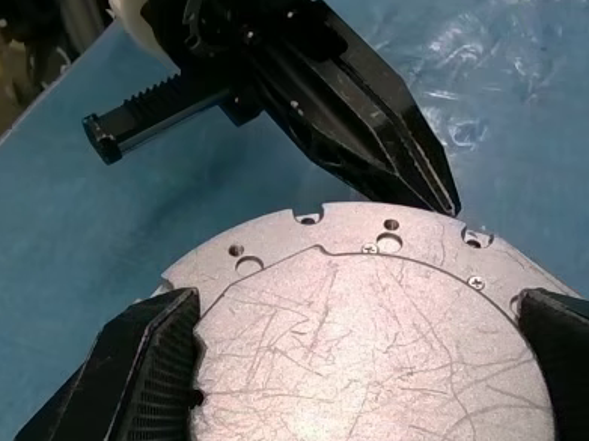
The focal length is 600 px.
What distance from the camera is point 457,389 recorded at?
0.270 ft

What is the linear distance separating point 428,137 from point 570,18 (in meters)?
0.180

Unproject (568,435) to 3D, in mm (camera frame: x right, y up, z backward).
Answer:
(38, -30, -80)

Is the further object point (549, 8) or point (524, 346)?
point (549, 8)

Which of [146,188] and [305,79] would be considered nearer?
[305,79]

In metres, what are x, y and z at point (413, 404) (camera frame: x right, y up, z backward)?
(0.016, -0.026, -0.081)

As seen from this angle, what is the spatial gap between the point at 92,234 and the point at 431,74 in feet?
0.509

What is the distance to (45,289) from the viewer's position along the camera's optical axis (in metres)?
0.190

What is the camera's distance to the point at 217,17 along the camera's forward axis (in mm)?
160

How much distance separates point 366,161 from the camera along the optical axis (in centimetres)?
14.6

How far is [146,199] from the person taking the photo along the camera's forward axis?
0.215 m

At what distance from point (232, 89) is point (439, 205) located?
7.2cm

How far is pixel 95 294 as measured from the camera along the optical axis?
0.189 meters

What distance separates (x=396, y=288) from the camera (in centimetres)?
9.6

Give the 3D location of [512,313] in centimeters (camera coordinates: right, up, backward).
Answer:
(3.6, -1.6, -9.7)

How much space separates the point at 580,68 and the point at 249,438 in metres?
0.242

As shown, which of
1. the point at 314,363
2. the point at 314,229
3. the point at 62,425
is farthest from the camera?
the point at 314,229

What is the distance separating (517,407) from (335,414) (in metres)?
0.025

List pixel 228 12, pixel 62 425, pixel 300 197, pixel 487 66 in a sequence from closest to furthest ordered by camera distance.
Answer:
pixel 62 425, pixel 228 12, pixel 300 197, pixel 487 66

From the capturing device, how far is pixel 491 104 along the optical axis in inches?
9.64

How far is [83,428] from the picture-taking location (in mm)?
63

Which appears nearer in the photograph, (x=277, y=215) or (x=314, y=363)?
(x=314, y=363)

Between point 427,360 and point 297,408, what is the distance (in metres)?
0.020
